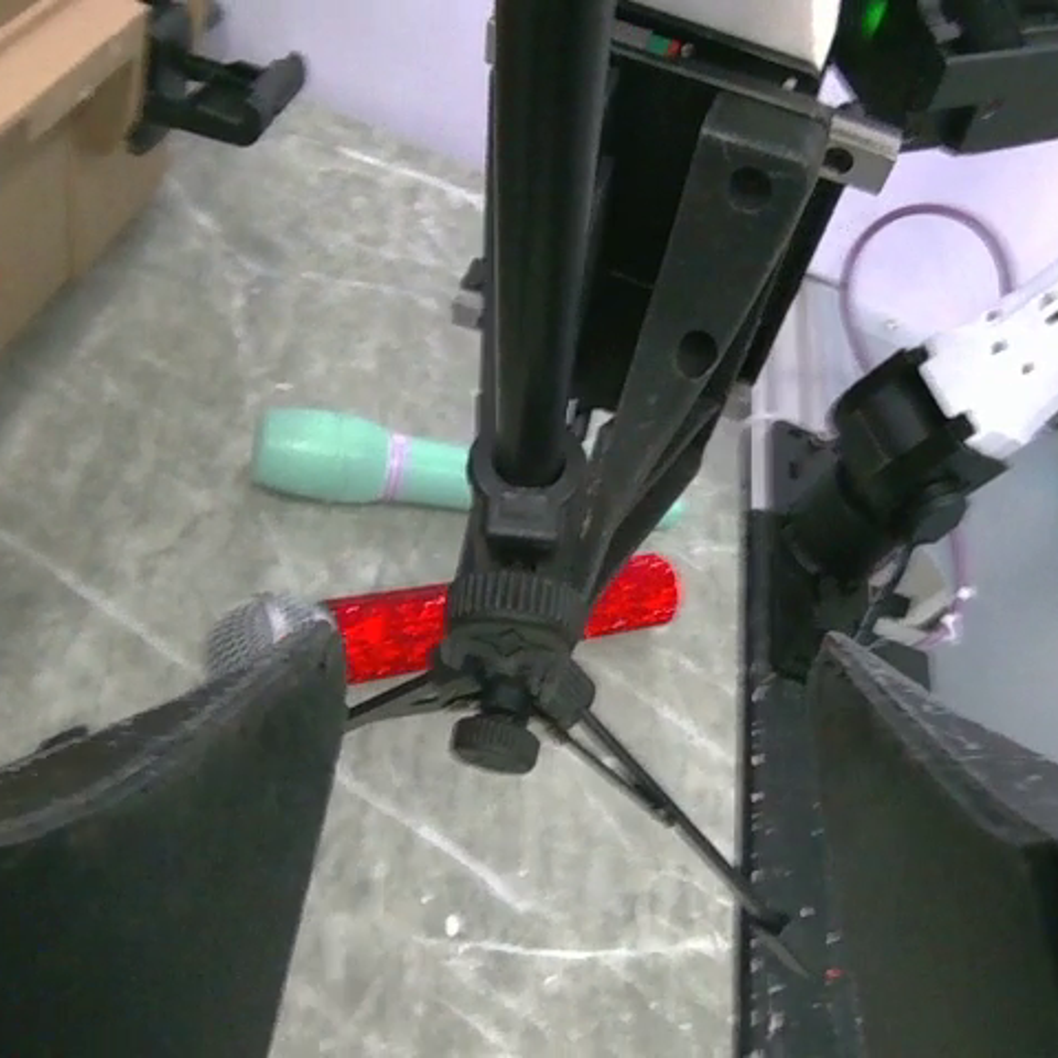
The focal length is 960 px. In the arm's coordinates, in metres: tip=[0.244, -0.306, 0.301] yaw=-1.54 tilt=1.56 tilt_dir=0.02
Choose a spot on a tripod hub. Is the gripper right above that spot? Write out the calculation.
Tripod hub: at (503, 638)
Going straight down, the gripper lands at: (575, 649)
Gap right in the image: about -0.011 m
Gap up in the image: about 0.001 m
Image right, in the arm's axes = (cos(yaw), sin(yaw)) = (cos(-1.54), sin(-1.54)) = (0.031, -1.000)
Image up, in the arm's axes = (-sin(yaw), cos(yaw)) = (1.000, 0.031)
Move = gap right * image right + gap up * image up = -0.011 * (0.031, -1.000) + 0.001 * (1.000, 0.031) = (0.001, 0.011) m
Goal = tip + move = (0.244, -0.306) + (0.001, 0.011) = (0.245, -0.295) m
Length of the move = sqrt(0.001^2 + 0.011^2) = 0.011 m
Lined up (within 0.02 m)? 0.011 < 0.02, so yes
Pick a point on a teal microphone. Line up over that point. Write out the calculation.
Teal microphone: at (349, 459)
Going straight down, the gripper lands at: (575, 649)
Gap right in the image: about -0.041 m
Gap up in the image: about 0.235 m
Image right, in the arm's axes = (cos(yaw), sin(yaw)) = (cos(-1.54), sin(-1.54)) = (0.031, -1.000)
Image up, in the arm's axes = (-sin(yaw), cos(yaw)) = (1.000, 0.031)
Move = gap right * image right + gap up * image up = -0.041 * (0.031, -1.000) + 0.235 * (1.000, 0.031) = (0.234, 0.048) m
Goal = tip + move = (0.244, -0.306) + (0.234, 0.048) = (0.478, -0.258) m
Length of the move = sqrt(0.234^2 + 0.048^2) = 0.239 m
Already lined up (within 0.02 m)? 0.239 >= 0.02, so no
